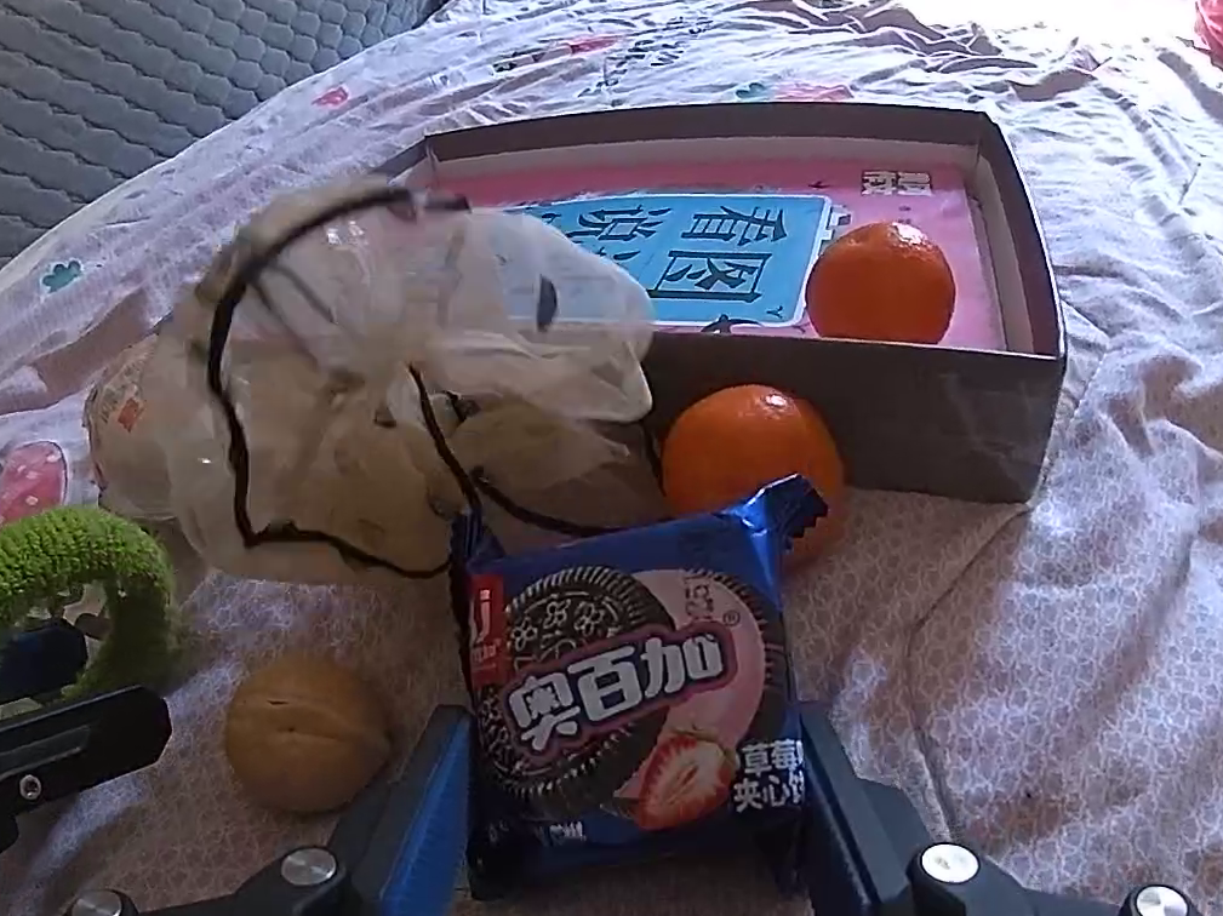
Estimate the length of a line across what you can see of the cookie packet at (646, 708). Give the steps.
True size ~ 5.1 cm
Edge pixels: (640, 527), (652, 857)
Size in the image = sqrt((652 - 640)**2 + (857 - 527)**2) = 330 px
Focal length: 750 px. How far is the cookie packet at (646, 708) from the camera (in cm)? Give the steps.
Distance = focal length * true size / size in the image = 750 * 5.1 / 330 = 11.6 cm
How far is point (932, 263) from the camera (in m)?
0.163
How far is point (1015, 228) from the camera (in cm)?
20.4
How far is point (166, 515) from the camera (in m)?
0.169
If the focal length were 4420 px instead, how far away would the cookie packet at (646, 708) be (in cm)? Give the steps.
Distance = focal length * true size / size in the image = 4420 * 5.1 / 330 = 68.3 cm
